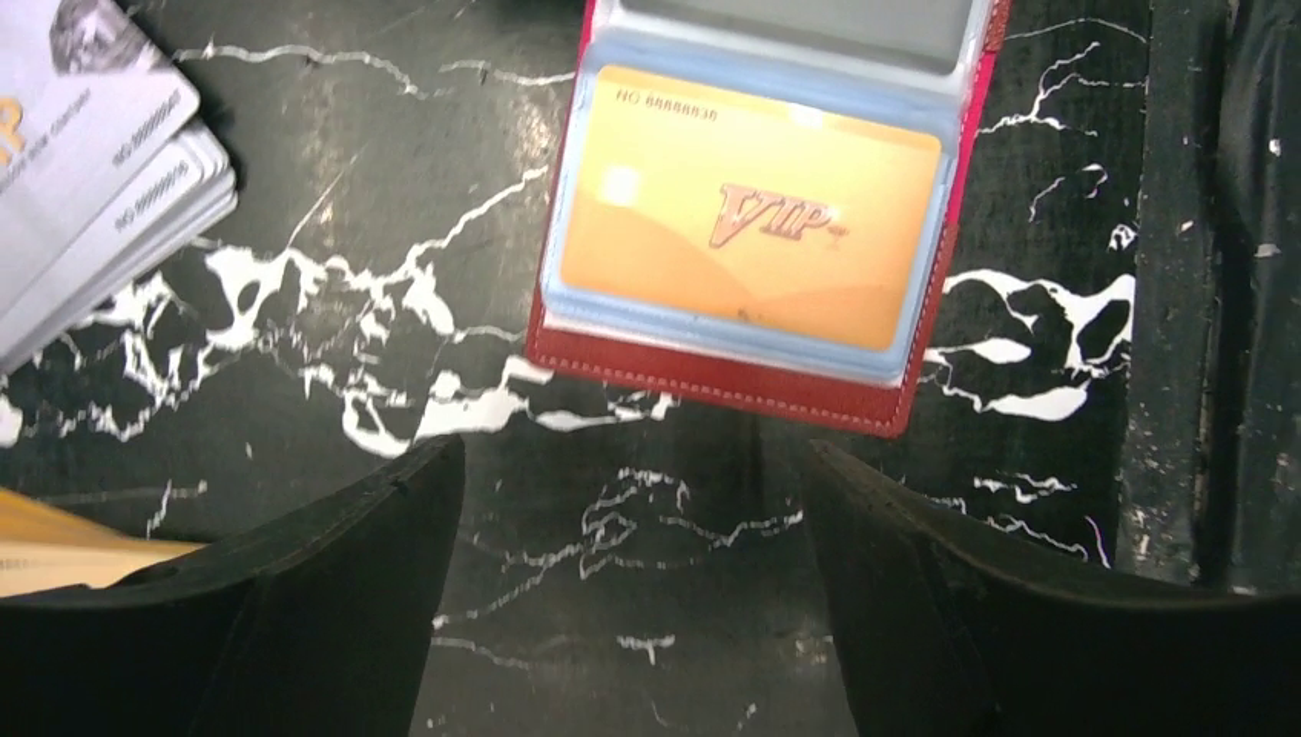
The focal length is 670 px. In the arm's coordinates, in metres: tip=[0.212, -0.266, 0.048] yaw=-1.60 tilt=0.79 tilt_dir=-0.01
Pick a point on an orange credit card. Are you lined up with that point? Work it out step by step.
Orange credit card: pixel (752, 198)
Spot straight below the gripper: (631, 428)
Offset right in the image: about 0.031 m
Offset up in the image: about 0.060 m
Image right, in the arm's axes = (cos(yaw), sin(yaw)) = (cos(-1.60), sin(-1.60)) = (-0.029, -1.000)
Image up, in the arm's axes = (-sin(yaw), cos(yaw)) = (1.000, -0.029)
Move = offset right * image right + offset up * image up = 0.031 * (-0.029, -1.000) + 0.060 * (1.000, -0.029) = (0.059, -0.033) m
Goal = tip + move = (0.212, -0.266) + (0.059, -0.033) = (0.271, -0.299) m
Distance to move = sqrt(0.059^2 + (-0.033)^2) = 0.068 m
Lined up (within 0.02 m)? 0.068 >= 0.02, so no
